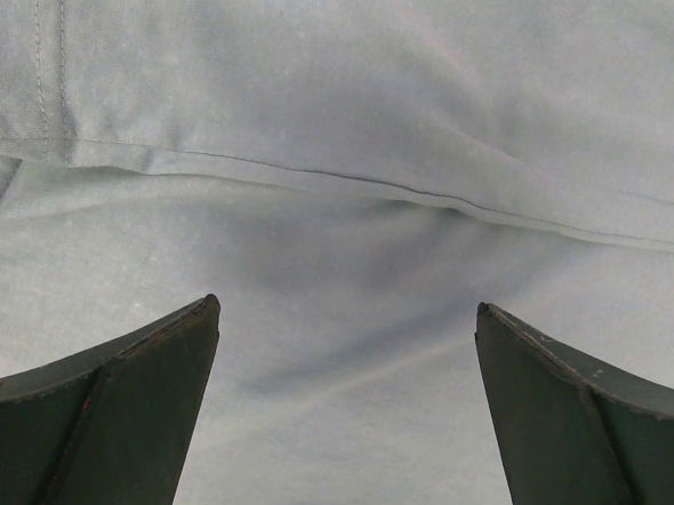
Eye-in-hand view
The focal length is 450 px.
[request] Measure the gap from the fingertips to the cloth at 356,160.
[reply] That's about 3.0 inches.
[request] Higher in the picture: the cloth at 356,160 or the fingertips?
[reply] In the picture, the cloth at 356,160 appears higher than the fingertips.
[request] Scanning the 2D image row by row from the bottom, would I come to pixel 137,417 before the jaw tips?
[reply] Yes.
